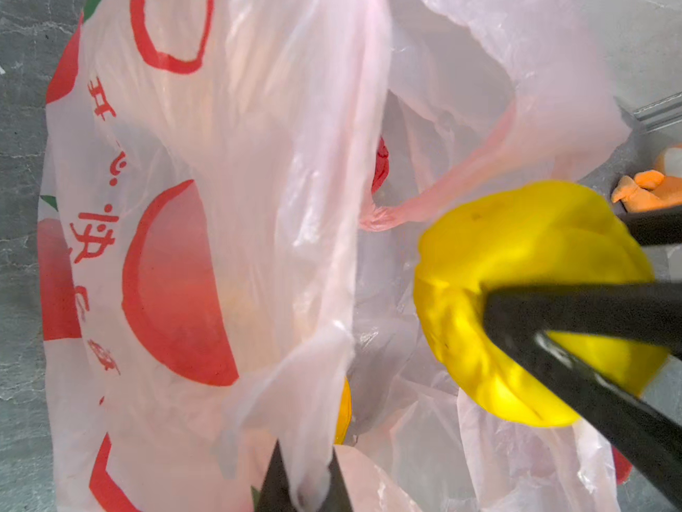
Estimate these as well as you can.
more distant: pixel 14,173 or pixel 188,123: Pixel 14,173.
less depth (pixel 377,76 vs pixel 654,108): Pixel 377,76.
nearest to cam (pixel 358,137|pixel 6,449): Pixel 358,137.
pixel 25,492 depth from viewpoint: 15.5 cm.
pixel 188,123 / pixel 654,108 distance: 89.2 cm.
